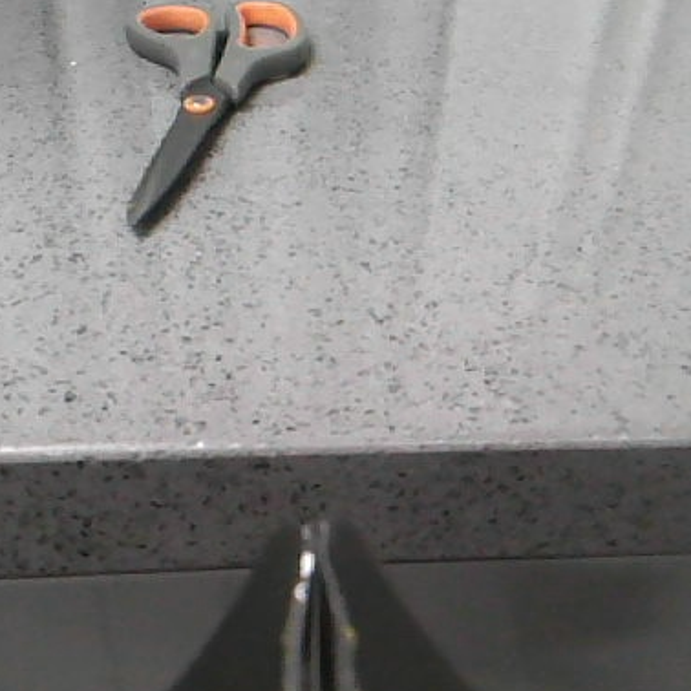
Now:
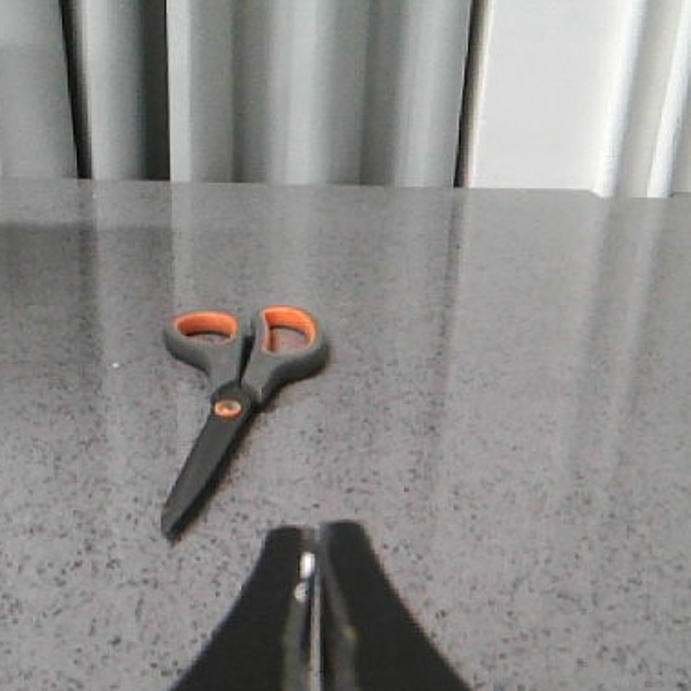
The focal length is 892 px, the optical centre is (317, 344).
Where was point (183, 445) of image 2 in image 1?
[151, 143]
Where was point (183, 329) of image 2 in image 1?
[148, 24]
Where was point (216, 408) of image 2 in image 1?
[186, 103]
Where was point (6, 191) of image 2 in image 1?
out of view
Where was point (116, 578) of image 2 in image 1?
[79, 271]
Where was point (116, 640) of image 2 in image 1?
[81, 330]
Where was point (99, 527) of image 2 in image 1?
[59, 222]
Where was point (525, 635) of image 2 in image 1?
[521, 323]
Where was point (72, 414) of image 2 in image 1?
[25, 111]
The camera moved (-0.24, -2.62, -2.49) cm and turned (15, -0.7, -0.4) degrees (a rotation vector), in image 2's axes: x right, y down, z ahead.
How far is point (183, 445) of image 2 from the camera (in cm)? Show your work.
Match in image 1: (151, 143)
Lens distortion: small
Corrected for the turn = (151, 143) rotated by (-15, 0.7, 0.4) degrees = (167, 379)
Parallax in y = 379 - 445 = -66 px
Pixels from centre = 379 - 344 = 35 px
Depth = (focal length * move down - pixels from centre * move ahead) / parallax = (892 * (-2.62) - 35 * (-2.49)) / (-66) = (-2337.04 - (-87.15)) / (-66) = -2249.89 / (-66) = 34.1 cm
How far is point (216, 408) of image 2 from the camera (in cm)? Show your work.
Match in image 1: (186, 103)
Lens distortion: small
Corrected for the turn = (186, 103) rotated by (-15, 0.7, 0.4) degrees = (202, 342)
Parallax in y = 342 - 408 = -66 px
Pixels from centre = 342 - 344 = -2 px
Depth = (focal length * move down - pixels from centre * move ahead) / parallax = (892 * (-2.62) - (-2) * (-2.49)) / (-66) = (-2337.04 - 4.98) / (-66) = -2342.02 / (-66) = 35.5 cm
